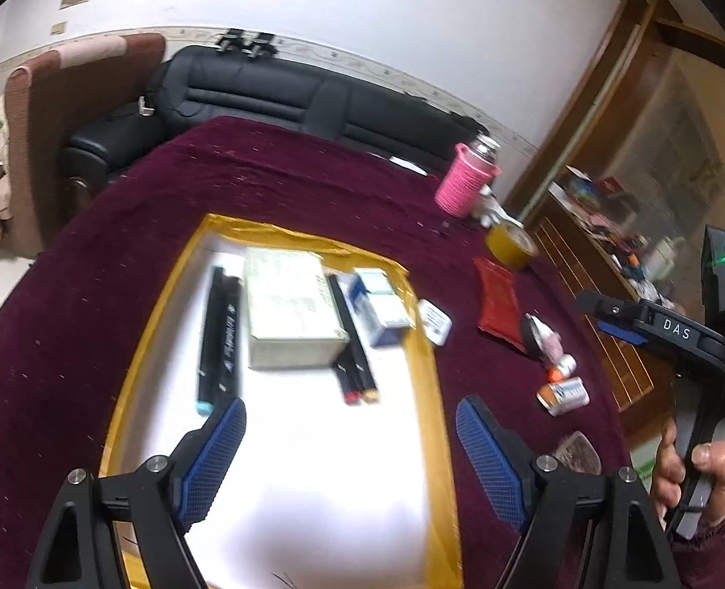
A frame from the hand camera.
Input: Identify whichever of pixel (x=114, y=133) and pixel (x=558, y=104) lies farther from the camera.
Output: pixel (x=558, y=104)
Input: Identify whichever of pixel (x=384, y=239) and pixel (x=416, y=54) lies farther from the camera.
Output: pixel (x=416, y=54)
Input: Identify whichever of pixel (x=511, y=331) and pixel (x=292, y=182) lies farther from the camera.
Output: pixel (x=292, y=182)
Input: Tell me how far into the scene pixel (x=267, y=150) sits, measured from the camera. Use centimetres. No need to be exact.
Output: 54
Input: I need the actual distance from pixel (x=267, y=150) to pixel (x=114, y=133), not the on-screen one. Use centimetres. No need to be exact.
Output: 96
